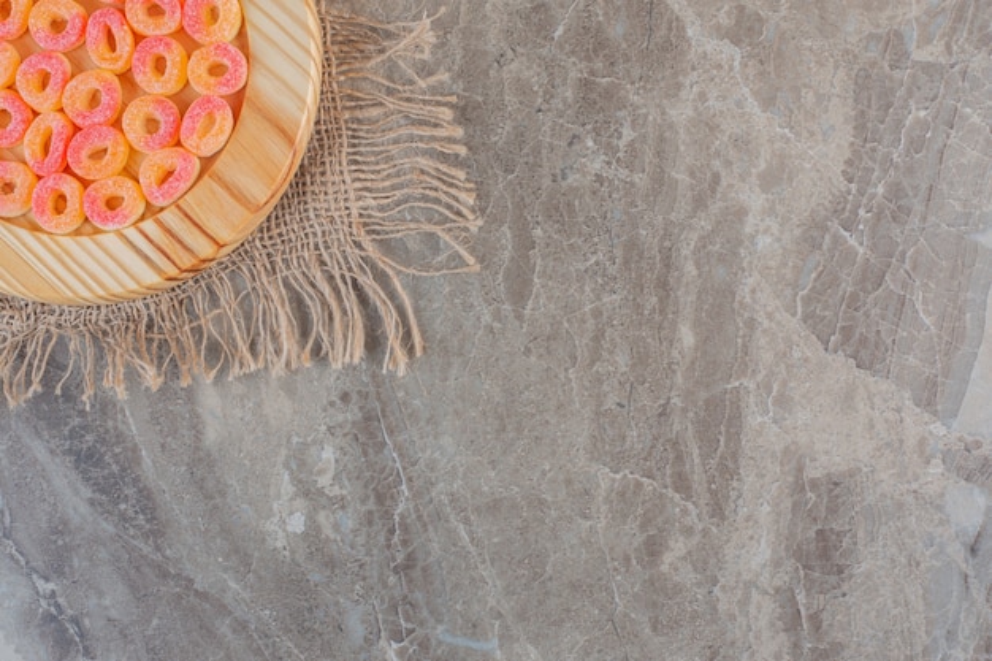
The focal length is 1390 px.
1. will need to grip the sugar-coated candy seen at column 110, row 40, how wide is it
The sugar-coated candy seen at column 110, row 40: about 2.7 centimeters.
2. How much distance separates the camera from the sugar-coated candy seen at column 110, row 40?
That's 76.2 centimeters.
